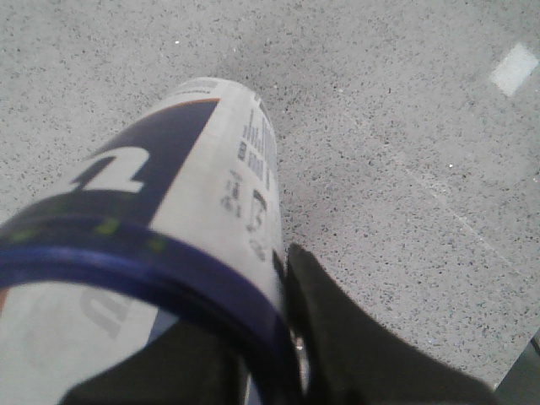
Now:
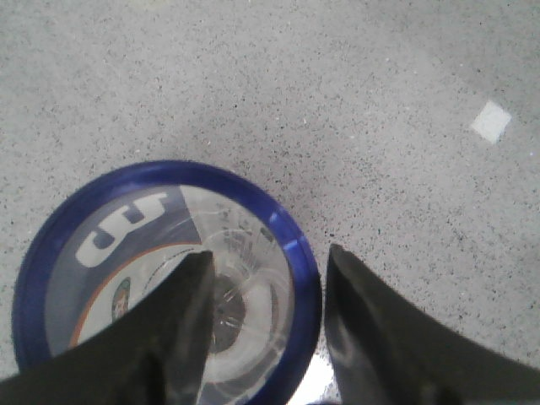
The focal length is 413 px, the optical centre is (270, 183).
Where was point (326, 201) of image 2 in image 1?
[337, 56]
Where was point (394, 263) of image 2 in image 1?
[402, 121]
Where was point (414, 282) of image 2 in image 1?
[420, 140]
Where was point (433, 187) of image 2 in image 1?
[449, 50]
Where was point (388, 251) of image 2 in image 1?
[397, 109]
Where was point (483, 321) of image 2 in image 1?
[487, 181]
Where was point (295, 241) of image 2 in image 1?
moved
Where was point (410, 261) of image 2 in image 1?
[418, 121]
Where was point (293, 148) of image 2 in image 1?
[306, 0]
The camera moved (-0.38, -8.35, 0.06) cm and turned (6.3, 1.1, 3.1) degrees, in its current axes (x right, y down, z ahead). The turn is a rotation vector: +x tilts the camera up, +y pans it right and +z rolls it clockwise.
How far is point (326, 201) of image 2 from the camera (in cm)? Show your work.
Match in image 1: (337, 56)
Lens distortion: small
With the camera's turn undone = (337, 56) rotated by (-6.3, -1.1, -3.1) degrees = (322, 101)
Shift in y = 101 - 201 = -100 px
Pixels from centre = 101 - 183 = -82 px
Depth = (focal length * move down - pixels from centre * move ahead) / shift = (413 * (-8.35) - (-82) * 0.06) / (-100) = (-3448.55 - (-4.92)) / (-100) = -3443.63 / (-100) = 34.4 cm
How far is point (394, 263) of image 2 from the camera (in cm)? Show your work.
Match in image 1: (402, 121)
Lens distortion: small
With the camera's turn undone = (402, 121) rotated by (-6.3, -1.1, -3.1) degrees = (390, 160)
Shift in y = 160 - 263 = -103 px
Pixels from centre = 160 - 183 = -23 px
Depth = (focal length * move down - pixels from centre * move ahead) / shift = (413 * (-8.35) - (-23) * 0.06) / (-103) = (-3448.55 - (-1.38)) / (-103) = -3447.17 / (-103) = 33.5 cm
